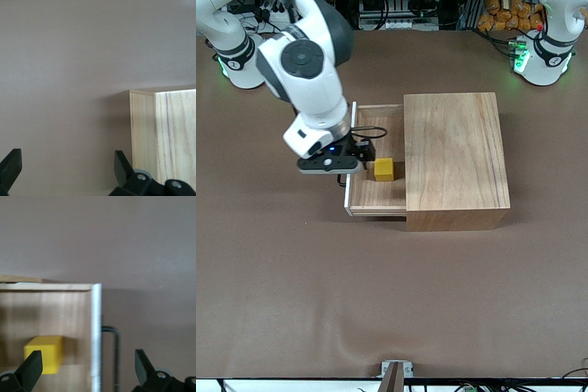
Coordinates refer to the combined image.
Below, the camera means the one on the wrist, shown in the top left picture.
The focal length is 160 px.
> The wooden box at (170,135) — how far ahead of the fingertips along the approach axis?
251 mm
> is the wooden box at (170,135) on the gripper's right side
Yes
